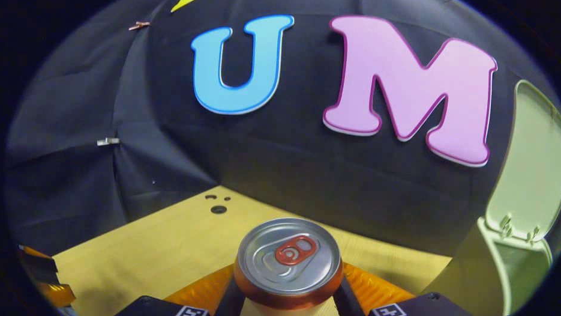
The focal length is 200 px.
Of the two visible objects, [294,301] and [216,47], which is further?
[216,47]

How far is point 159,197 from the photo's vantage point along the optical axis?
0.74 meters

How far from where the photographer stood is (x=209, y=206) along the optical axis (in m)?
0.61

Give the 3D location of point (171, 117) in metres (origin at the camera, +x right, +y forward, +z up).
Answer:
(-0.355, 0.551, 0.162)

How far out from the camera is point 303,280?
0.07 meters

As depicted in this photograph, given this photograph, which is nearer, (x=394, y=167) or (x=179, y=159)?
(x=394, y=167)

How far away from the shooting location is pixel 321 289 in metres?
0.07

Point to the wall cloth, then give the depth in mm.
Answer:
[293, 164], 483 mm

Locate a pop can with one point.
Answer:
(289, 269)

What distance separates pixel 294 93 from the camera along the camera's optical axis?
1.279 feet

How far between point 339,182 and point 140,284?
534 mm

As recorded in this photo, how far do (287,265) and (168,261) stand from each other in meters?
0.42

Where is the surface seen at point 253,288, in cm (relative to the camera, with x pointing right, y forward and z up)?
(-1.4, 7.5, -7.3)

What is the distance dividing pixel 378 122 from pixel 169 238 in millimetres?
589

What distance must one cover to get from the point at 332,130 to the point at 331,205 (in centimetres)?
23.5

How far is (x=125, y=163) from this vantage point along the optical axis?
23.97 inches

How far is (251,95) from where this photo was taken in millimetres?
429

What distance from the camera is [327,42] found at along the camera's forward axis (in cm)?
31.1

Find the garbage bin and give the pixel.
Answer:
[509,273]

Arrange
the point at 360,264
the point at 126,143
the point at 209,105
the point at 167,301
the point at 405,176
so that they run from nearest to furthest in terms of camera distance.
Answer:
1. the point at 167,301
2. the point at 405,176
3. the point at 360,264
4. the point at 209,105
5. the point at 126,143
